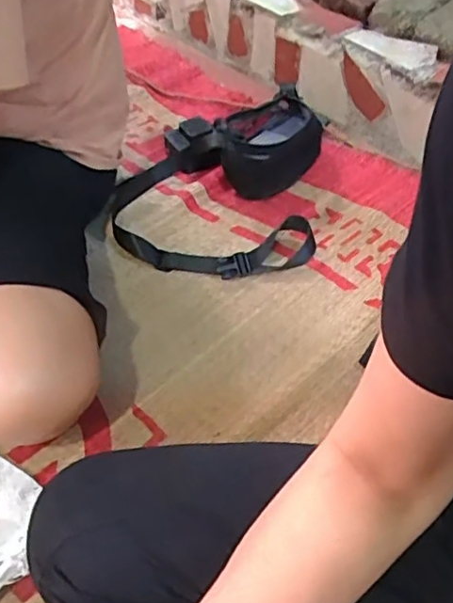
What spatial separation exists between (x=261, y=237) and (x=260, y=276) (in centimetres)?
7.9

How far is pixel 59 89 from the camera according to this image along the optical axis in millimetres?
672

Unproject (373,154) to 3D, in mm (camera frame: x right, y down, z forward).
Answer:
(227, -224, 927)

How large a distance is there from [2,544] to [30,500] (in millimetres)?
44

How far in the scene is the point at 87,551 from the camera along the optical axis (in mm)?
386

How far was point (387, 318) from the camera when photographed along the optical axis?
29.9cm

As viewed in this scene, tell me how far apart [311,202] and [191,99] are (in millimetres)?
313

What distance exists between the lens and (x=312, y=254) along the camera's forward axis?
0.76 metres

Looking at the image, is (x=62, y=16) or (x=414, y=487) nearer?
(x=414, y=487)

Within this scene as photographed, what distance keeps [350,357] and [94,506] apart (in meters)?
0.35

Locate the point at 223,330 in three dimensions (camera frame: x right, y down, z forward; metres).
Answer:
(-0.003, 0.035, 0.694)

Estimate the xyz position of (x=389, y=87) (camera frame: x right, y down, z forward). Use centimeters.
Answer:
(24.4, -31.7, 90.8)

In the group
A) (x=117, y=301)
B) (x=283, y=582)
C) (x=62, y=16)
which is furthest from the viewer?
(x=117, y=301)

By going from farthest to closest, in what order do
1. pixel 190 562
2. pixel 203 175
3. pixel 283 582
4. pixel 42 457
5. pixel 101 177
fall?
pixel 203 175, pixel 101 177, pixel 42 457, pixel 190 562, pixel 283 582

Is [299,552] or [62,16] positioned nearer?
[299,552]

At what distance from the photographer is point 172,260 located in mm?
762

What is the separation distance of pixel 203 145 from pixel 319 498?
0.63 m

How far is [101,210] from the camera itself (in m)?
0.82

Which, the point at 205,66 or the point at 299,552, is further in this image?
the point at 205,66

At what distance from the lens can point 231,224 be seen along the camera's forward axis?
0.82m

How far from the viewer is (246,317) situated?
70.5 centimetres

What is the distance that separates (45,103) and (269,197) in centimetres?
33.5

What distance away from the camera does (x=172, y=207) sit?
831 millimetres
